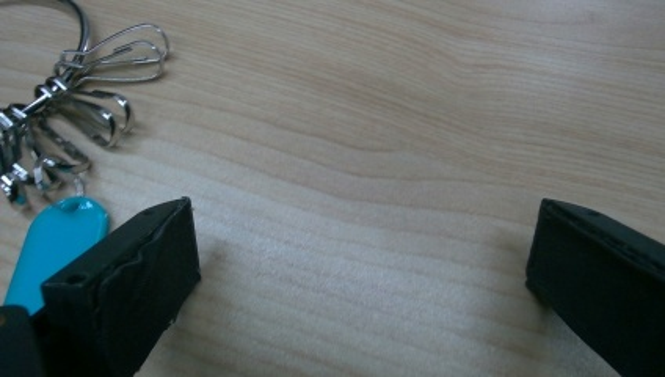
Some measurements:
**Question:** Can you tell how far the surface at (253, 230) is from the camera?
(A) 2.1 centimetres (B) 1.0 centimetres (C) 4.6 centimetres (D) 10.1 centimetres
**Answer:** D

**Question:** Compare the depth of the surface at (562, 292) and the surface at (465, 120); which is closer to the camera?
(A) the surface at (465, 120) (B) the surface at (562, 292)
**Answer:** B

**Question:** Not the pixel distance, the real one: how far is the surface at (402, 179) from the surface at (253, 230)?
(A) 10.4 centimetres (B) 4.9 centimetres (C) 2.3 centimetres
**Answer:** B

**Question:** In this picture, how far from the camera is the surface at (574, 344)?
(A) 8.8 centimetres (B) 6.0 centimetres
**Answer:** A

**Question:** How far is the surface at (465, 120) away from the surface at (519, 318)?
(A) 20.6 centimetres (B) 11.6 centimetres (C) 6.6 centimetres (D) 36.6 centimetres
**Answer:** C

